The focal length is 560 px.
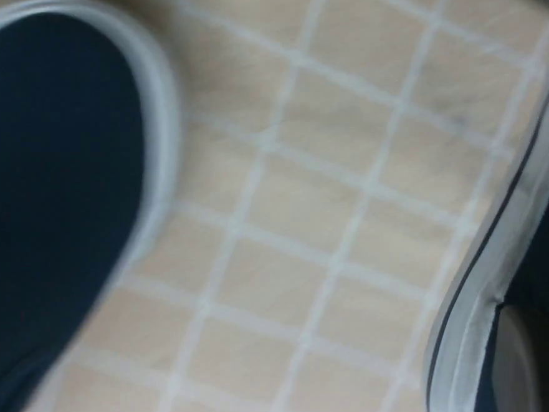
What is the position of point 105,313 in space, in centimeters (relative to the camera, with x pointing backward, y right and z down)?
(-24.1, -7.0, 4.5)

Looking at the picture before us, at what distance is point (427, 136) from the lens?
233mm

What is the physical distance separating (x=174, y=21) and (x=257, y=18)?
1.31 inches

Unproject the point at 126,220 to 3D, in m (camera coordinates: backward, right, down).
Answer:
(-0.236, -0.061, 0.006)

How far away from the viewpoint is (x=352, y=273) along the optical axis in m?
0.24

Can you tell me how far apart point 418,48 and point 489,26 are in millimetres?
29

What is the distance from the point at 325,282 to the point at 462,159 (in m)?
0.08

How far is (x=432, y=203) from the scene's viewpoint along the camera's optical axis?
0.23 meters

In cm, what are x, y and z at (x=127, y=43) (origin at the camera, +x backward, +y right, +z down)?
(-22.8, -5.8, -6.4)

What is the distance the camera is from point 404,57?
234 millimetres

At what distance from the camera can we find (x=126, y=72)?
0.752 ft

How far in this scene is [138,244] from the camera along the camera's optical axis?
0.24 metres

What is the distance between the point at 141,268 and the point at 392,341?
0.365ft

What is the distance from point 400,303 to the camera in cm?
24.0

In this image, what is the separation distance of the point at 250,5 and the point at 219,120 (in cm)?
4.8

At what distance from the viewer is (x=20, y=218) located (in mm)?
233

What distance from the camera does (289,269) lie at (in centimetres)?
23.7

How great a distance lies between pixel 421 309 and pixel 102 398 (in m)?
0.14
